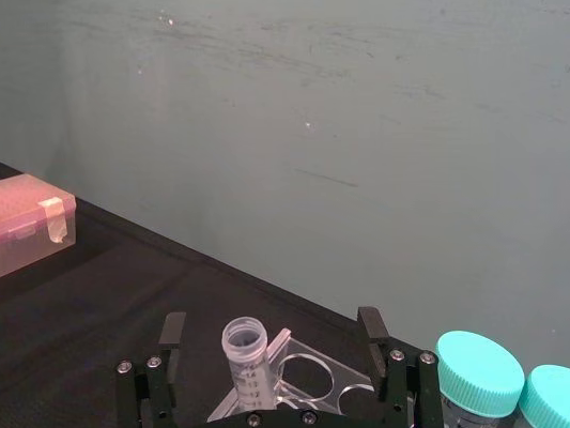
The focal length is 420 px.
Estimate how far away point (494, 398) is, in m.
0.160
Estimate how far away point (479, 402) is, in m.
0.162
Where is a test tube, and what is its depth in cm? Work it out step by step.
Location: (245, 335)
Edges: (230, 367), (267, 361)
Size in the image = √((267 − 230)² + (367 − 361)²) = 37 px
True size ≈ 1.6 cm
Depth = focal length × true size / size in the image = 420 × 1.6 / 37 = 18.2 cm
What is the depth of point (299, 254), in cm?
81.8
